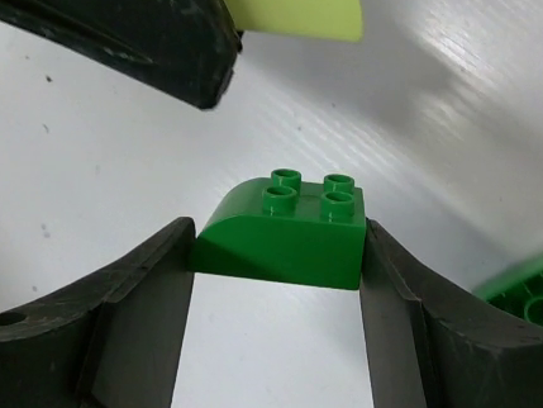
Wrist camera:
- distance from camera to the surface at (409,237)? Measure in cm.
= 22.2
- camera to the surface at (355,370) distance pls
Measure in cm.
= 24.4
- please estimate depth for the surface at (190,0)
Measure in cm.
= 7.8
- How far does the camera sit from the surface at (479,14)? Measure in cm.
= 19.5
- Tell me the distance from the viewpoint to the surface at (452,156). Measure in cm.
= 20.9
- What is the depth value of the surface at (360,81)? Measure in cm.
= 22.0
